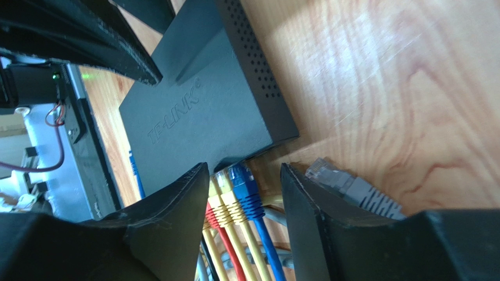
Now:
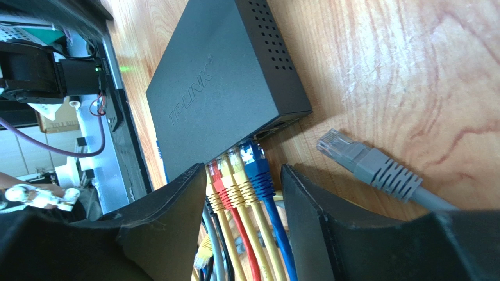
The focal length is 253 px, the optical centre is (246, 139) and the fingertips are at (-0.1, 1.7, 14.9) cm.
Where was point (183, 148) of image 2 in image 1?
[165, 166]
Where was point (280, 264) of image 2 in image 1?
[269, 279]
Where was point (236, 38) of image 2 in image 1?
[227, 66]
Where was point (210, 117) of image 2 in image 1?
[197, 139]
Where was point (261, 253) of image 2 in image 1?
[249, 267]
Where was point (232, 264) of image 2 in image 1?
[218, 277]
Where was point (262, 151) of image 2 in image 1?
[250, 173]
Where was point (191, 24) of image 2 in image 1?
[174, 45]
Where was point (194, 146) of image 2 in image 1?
[177, 165]
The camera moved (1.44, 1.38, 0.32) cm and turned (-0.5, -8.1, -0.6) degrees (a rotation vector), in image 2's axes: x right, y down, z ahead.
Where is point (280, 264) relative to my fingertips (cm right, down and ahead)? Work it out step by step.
Match in image 1: (269, 279)
Lens distortion: small
Corrected for the turn = (269, 279) rotated by (0.5, 8.1, 0.6) degrees = (304, 280)
Disparity in x = 304 − 280 = 24 px
Pixels from centre = 304 − 246 = 58 px
Depth = (focal length × move right − pixels from centre × move ahead) / disparity = (253 × 1.44 − 58 × 0.32) / 24 = (364.32 − 18.56) / 24 = 345.76 / 24 = 14.4 cm
Right of the camera = (x − centre x) × depth / focal length = (280 − 246) × 14.4 / 253 = 1.9 cm
Down from the camera = (y − centre y) × depth / focal length = (264 − 139) × 14.4 / 253 = 7.1 cm
From the fingertips = (right, down, depth) − fingertips = (1.9, 7.1, 14.4) − (-0.1, 1.7, 14.9) = (2.0, 5.4, -0.5) cm
Between the fingers? no
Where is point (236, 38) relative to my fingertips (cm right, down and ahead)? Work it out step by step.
Match in image 1: (227, 66)
Lens distortion: small
Corrected for the turn = (227, 66) rotated by (0.5, 8.1, 0.6) degrees = (264, 64)
Disparity in x = 264 − 236 = 28 px
Pixels from centre = 264 − 246 = 18 px
Depth = (focal length × move right − pixels from centre × move ahead) / disparity = (253 × 1.44 − 18 × 0.32) / 28 = (364.32 − 5.76) / 28 = 358.56 / 28 = 12.8 cm
Right of the camera = (x − centre x) × depth / focal length = (236 − 246) × 12.8 / 253 = -0.5 cm
Down from the camera = (y − centre y) × depth / focal length = (38 − 139) × 12.8 / 253 = -5.1 cm
From the fingertips = (right, down, depth) − fingertips = (-0.5, -5.1, 12.8) − (-0.1, 1.7, 14.9) = (-0.4, -6.8, -2.1) cm
Between the fingers? no
